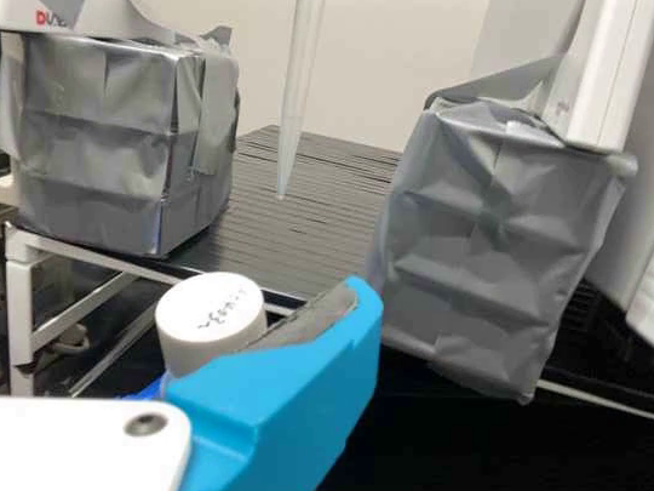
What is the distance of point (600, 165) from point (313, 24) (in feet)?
0.421

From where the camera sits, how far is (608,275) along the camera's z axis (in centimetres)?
25.5

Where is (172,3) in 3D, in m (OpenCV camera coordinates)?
(-0.227, -0.357, 0.771)

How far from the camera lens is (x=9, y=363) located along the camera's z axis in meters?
0.356

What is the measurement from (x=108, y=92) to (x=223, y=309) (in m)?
0.148

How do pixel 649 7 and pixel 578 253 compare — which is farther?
pixel 578 253

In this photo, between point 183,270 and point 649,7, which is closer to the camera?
point 649,7

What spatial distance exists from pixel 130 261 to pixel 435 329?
0.175m

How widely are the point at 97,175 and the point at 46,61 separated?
0.062m

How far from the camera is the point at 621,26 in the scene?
19.3 cm

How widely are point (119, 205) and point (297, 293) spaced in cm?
11.0

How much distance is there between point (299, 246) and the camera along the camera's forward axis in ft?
1.206

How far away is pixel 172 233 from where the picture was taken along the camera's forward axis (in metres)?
0.304

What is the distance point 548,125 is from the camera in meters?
0.243

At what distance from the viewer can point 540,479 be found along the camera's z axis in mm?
303

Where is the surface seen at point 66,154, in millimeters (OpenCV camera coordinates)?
(-142, -49, 285)

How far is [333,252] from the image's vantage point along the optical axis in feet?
1.211

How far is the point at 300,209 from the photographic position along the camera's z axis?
0.445m

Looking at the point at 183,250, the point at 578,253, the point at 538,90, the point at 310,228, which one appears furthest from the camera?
the point at 310,228

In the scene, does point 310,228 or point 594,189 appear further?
point 310,228

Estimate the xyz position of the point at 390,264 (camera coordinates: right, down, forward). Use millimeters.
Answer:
(29, 9, 241)

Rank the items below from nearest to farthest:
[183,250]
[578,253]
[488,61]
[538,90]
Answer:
[578,253] < [538,90] < [183,250] < [488,61]

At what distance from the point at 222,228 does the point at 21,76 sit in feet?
0.488
